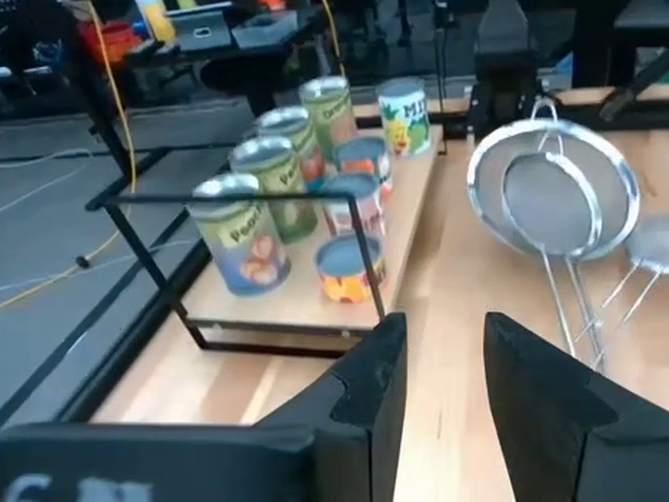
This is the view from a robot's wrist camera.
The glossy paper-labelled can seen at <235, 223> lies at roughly 40.4 centimeters from the camera.
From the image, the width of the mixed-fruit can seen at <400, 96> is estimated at 6.0 centimeters.
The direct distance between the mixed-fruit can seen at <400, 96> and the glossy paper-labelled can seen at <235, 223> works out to 29.1 centimeters.
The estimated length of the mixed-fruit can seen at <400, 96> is 9.7 centimeters.
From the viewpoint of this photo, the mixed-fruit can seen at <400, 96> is 58.9 centimeters away.
